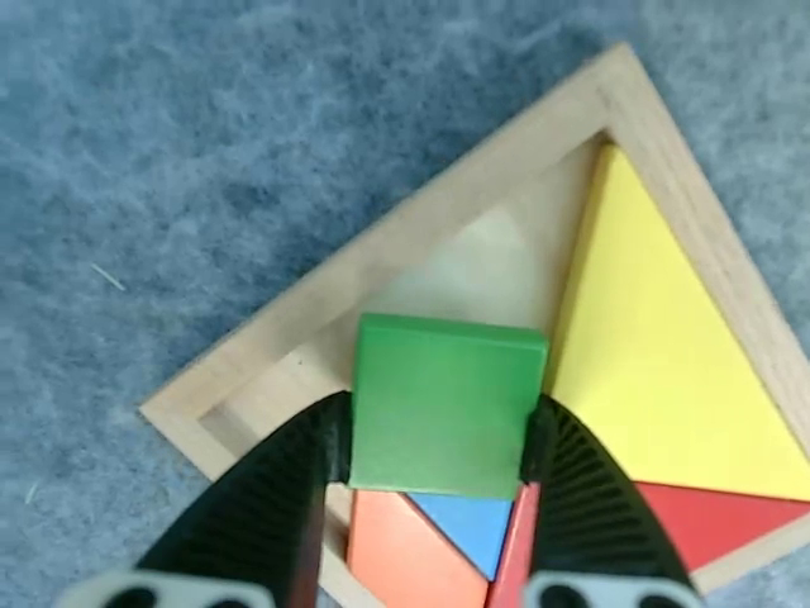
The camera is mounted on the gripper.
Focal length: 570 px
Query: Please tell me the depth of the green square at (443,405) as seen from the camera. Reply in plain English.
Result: The range from the camera to the green square at (443,405) is 10.9 cm.
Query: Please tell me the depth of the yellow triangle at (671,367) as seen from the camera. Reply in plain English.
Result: The range from the camera to the yellow triangle at (671,367) is 11.7 cm.
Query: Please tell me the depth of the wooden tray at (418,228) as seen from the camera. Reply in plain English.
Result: The range from the camera to the wooden tray at (418,228) is 10.9 cm.
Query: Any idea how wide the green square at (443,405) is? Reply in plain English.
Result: The green square at (443,405) is approximately 3.4 cm in width.
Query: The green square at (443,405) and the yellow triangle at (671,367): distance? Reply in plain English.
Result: The real-world distance between the green square at (443,405) and the yellow triangle at (671,367) is approximately 4.8 cm.
